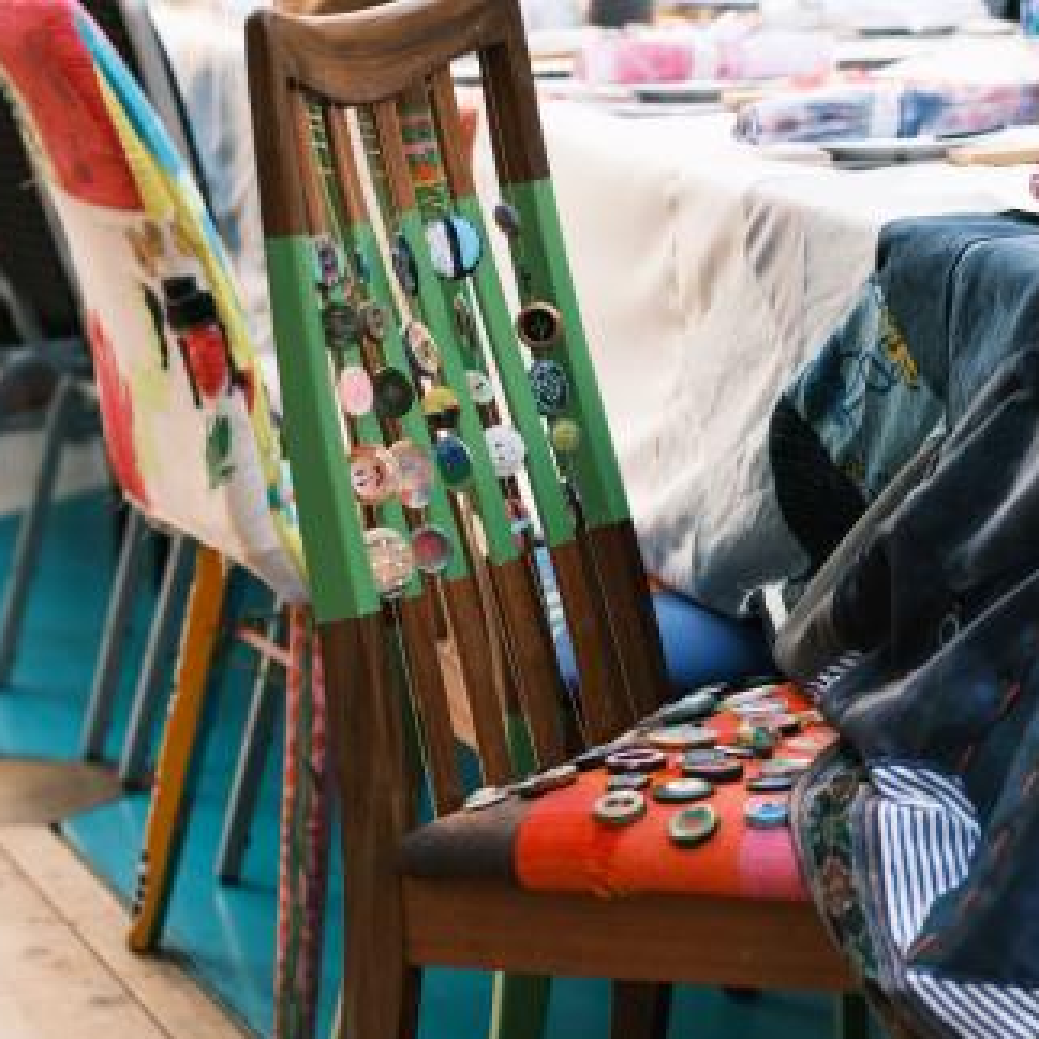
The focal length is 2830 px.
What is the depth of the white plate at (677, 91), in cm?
272.4
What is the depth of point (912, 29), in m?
3.381
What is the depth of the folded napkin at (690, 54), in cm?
284.4
